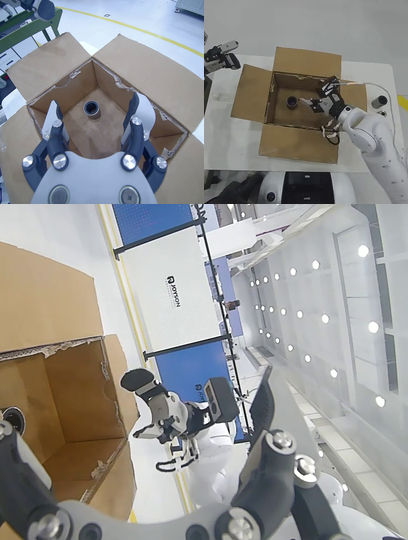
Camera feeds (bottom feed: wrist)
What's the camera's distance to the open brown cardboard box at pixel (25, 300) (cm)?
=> 24.8 cm.
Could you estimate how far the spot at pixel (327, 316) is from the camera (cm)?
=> 639.0 cm.
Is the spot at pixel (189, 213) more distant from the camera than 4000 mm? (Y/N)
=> N.
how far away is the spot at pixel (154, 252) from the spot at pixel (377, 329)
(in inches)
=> 178.7 in.
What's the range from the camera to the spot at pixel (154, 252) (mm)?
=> 2888 mm.
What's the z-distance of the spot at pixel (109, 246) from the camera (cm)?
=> 277.3 cm.
